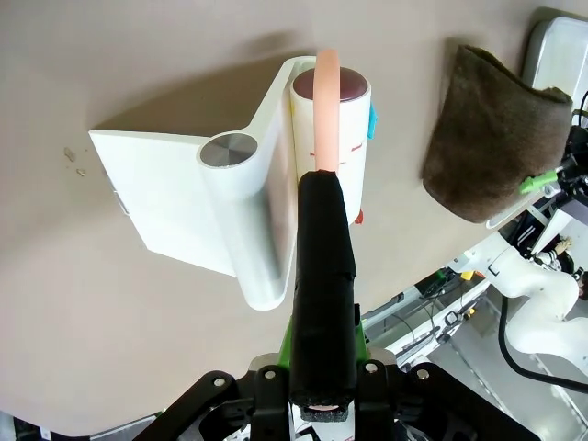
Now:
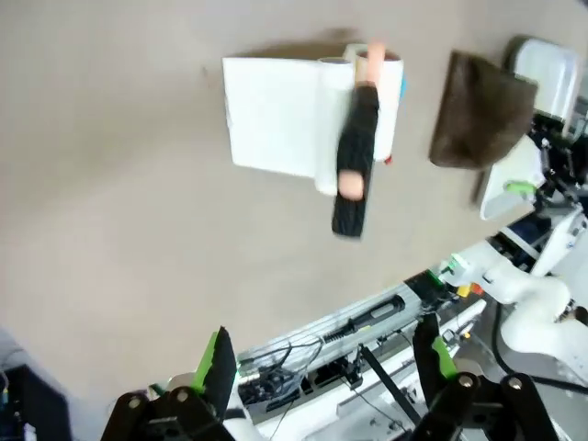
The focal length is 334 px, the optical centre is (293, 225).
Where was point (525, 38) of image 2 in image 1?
[550, 16]
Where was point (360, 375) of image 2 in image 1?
hidden
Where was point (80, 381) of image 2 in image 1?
[63, 427]
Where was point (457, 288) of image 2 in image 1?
[461, 274]
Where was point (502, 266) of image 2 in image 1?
[510, 258]
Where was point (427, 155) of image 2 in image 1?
[420, 175]
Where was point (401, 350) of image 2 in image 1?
[402, 337]
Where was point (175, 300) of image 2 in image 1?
[130, 366]
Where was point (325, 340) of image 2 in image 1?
hidden
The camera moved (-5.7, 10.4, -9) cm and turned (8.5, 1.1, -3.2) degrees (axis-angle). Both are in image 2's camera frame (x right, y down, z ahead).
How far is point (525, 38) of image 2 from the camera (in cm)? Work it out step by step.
In image 1: (550, 16)
Lens distortion: too large to triangulate
Depth by eye ~ 38.8 cm
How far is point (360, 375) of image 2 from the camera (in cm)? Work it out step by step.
In image 1: hidden, so can't triangulate
Depth by eye ~ 97.1 cm
